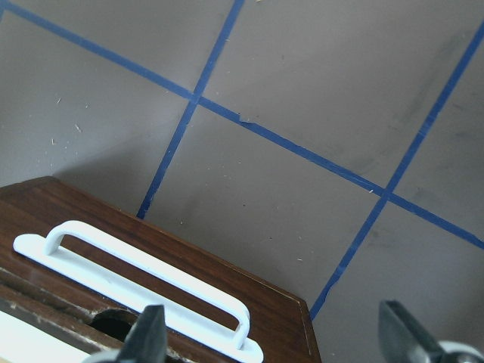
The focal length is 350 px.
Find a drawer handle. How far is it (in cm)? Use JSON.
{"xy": [46, 251], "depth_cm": 25.7}
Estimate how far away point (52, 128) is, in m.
0.408
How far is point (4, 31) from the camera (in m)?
0.391
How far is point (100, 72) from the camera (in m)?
0.393
